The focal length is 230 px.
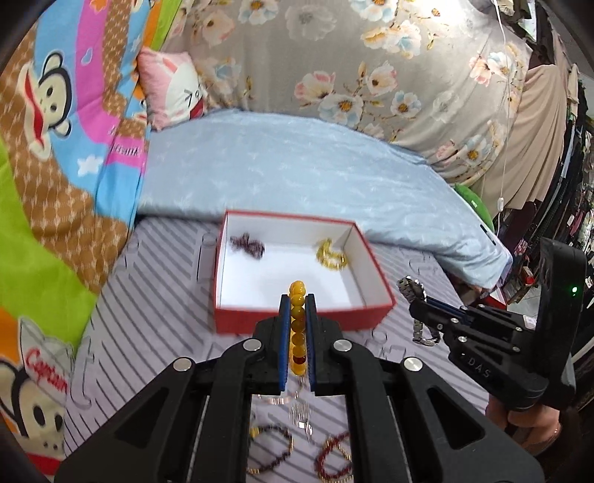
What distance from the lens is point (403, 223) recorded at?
51.6cm

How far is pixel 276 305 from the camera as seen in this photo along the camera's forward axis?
312 millimetres

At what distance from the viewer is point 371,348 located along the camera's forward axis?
28.4 centimetres

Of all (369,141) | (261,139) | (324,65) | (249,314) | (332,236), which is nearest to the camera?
(249,314)

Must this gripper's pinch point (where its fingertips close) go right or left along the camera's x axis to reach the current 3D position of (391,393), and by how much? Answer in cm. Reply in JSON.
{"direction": "right", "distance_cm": 3.1}

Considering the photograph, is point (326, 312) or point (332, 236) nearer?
point (326, 312)

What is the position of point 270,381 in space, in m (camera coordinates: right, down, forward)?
(-0.008, 0.043, 0.061)

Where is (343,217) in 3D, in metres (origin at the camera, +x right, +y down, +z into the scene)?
(0.094, -0.049, 0.462)

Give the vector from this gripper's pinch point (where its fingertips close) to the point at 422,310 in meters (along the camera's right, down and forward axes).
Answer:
(0.113, 0.027, 0.046)

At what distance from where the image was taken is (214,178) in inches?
18.29

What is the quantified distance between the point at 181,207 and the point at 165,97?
0.574m

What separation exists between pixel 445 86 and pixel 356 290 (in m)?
1.187

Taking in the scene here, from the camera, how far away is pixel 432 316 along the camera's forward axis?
16.5cm

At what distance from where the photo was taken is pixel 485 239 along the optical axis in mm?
644

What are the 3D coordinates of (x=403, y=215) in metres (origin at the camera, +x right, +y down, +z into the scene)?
(0.279, -0.067, 0.552)

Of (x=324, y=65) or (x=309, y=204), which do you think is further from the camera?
(x=324, y=65)

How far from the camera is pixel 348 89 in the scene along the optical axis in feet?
2.951

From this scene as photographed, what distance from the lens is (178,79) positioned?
616 mm

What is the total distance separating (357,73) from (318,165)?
2.043 feet

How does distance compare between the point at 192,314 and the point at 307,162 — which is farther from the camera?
the point at 307,162

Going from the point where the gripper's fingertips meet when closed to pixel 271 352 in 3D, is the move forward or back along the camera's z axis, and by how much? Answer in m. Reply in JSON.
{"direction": "back", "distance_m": 0.056}

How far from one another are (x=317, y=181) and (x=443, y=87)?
0.984 meters

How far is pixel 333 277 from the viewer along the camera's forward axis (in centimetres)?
37.8

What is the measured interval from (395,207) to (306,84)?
0.745m

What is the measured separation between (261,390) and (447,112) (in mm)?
1362

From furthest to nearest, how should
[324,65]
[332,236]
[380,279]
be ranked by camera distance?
1. [324,65]
2. [332,236]
3. [380,279]

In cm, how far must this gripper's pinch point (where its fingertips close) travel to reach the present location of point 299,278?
23.1
